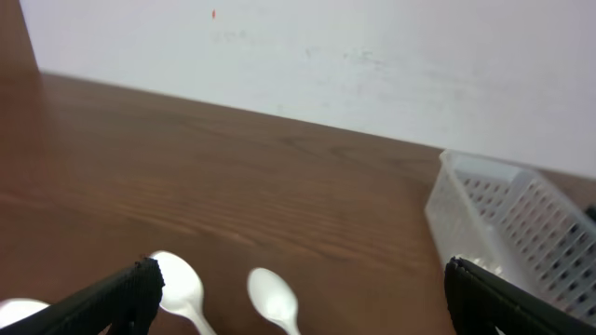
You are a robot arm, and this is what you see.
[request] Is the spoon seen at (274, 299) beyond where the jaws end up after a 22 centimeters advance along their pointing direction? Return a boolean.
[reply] false
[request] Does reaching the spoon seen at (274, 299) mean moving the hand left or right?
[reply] left
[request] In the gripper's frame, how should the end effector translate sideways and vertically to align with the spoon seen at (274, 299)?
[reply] left by 2.2 centimeters, then down by 14.8 centimeters
